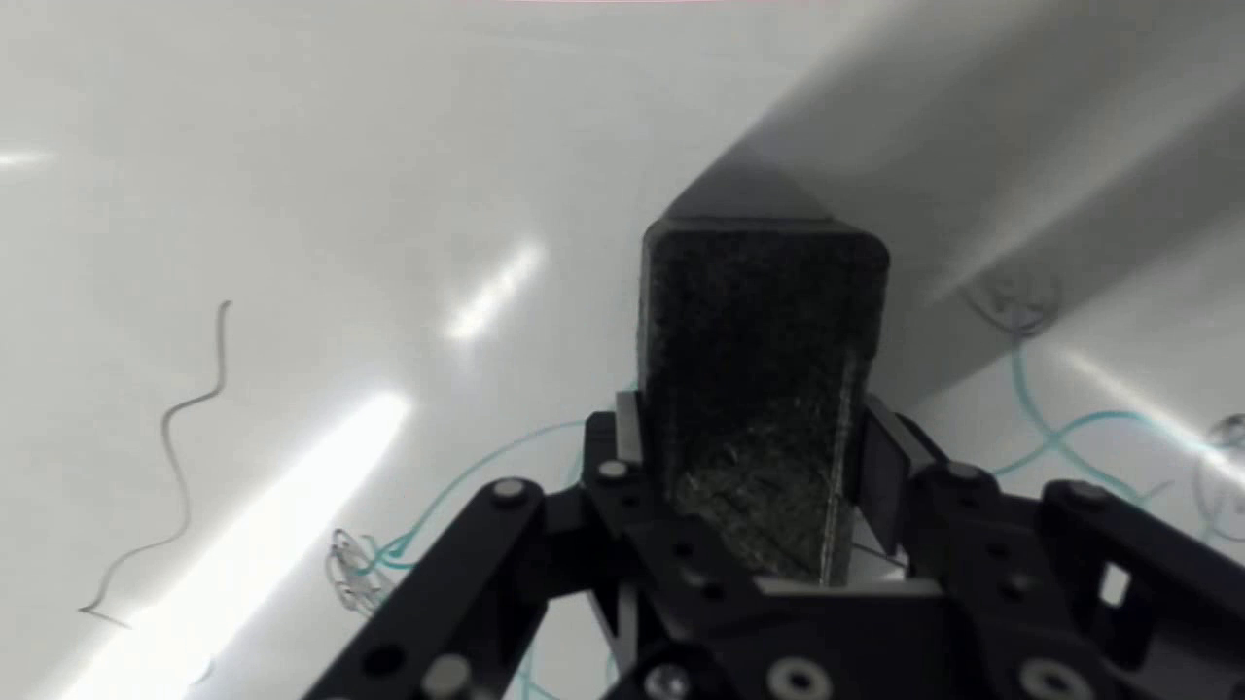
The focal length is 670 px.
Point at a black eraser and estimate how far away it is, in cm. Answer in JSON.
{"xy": [763, 288], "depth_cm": 13.6}
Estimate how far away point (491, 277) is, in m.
0.173
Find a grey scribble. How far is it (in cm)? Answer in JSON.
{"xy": [175, 409], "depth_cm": 20.3}
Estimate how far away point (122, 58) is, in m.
0.163
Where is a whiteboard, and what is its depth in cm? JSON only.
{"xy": [386, 171], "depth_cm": 16.6}
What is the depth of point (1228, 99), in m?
0.139
